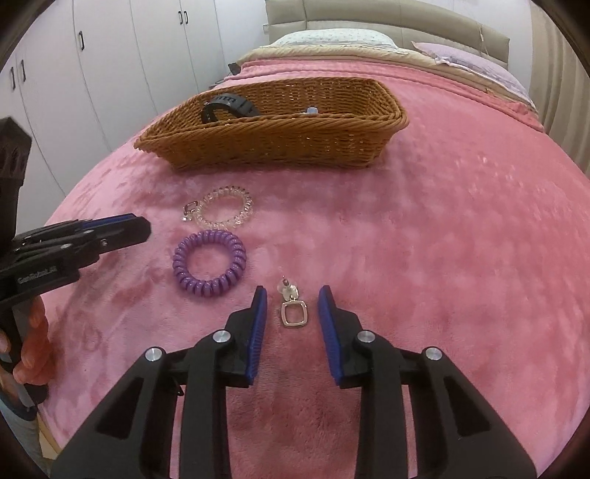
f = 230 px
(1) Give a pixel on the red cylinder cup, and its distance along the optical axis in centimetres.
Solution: no red cylinder cup in this image
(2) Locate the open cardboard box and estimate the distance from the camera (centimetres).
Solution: can't see any open cardboard box
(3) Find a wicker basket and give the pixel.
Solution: 277,147
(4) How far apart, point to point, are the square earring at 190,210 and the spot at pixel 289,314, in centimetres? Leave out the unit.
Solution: 13.2
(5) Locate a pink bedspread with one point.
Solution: 460,258
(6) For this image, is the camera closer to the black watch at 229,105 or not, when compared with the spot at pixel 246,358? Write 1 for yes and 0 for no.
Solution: 0
